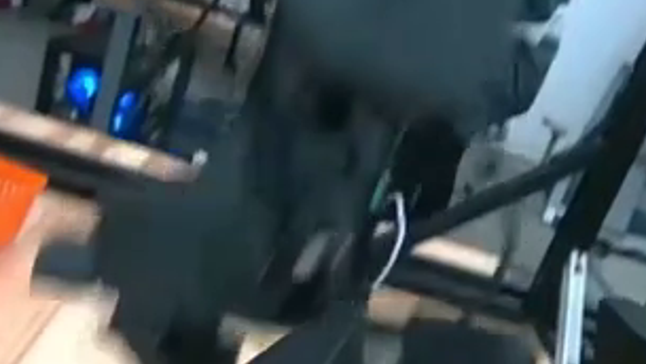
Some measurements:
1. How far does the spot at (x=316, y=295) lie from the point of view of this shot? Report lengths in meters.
0.224 meters.
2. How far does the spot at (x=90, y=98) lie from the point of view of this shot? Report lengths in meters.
2.471 meters.
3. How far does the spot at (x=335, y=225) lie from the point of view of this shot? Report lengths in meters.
0.217 meters.
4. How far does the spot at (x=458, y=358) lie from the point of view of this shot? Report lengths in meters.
0.199 meters.
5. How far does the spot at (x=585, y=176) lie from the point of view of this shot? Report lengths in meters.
0.721 meters.
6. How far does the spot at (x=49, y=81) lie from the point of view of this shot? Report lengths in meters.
2.537 meters.
